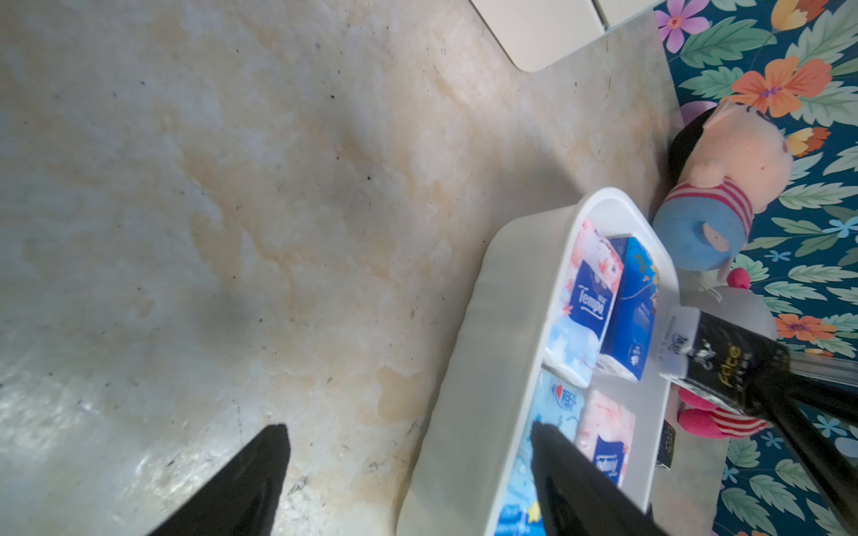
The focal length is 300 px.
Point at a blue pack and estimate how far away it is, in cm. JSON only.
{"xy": [624, 345], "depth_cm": 17.4}
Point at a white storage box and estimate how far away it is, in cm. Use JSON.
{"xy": [460, 479], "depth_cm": 13.7}
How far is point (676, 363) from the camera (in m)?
0.190
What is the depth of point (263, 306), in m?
0.129
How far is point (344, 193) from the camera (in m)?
0.146
